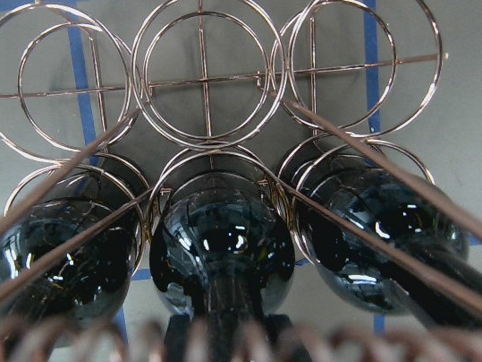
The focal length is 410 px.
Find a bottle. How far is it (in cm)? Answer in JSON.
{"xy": [207, 280], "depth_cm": 16.4}
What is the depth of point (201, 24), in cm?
32.5
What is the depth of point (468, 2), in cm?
32.3
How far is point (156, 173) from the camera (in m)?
0.35
